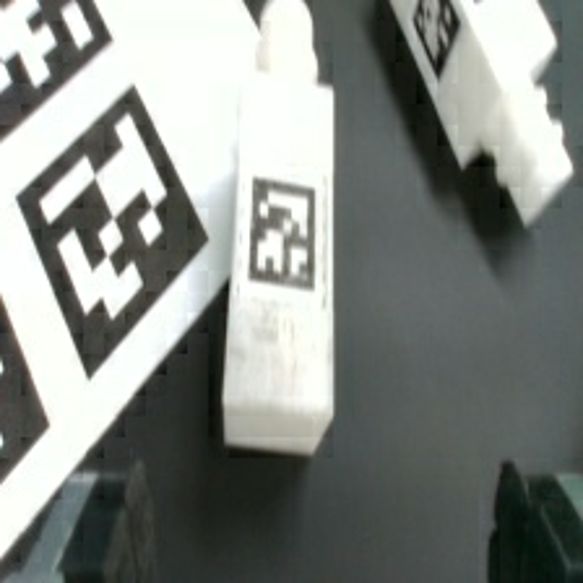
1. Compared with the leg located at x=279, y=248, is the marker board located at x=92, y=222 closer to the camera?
No
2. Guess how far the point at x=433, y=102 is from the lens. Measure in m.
0.181 m
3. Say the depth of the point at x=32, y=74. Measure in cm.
15.5 cm
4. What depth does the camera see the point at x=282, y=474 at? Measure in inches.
5.4 in
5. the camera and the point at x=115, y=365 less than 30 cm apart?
Yes
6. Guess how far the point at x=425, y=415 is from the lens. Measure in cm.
14.8 cm
